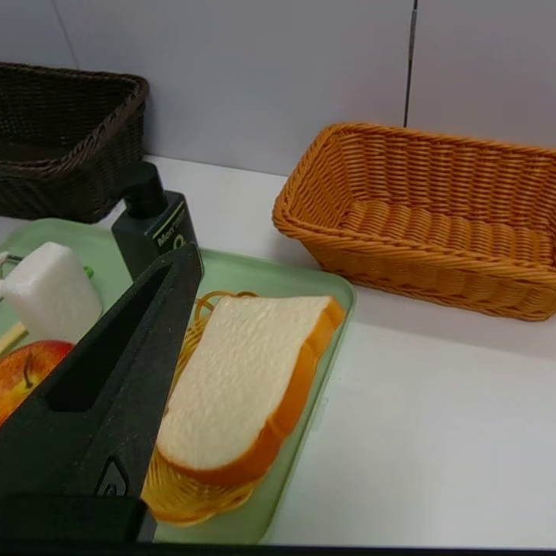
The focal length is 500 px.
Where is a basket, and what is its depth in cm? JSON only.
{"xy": [453, 221], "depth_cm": 55.6}
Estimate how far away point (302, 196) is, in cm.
48.1
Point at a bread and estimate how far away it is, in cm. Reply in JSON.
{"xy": [237, 400], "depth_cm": 31.8}
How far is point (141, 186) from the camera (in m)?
0.38
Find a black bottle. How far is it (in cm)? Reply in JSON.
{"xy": [151, 228], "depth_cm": 39.3}
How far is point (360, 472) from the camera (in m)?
0.36
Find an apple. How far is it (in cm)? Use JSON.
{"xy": [11, 379], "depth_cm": 32.8}
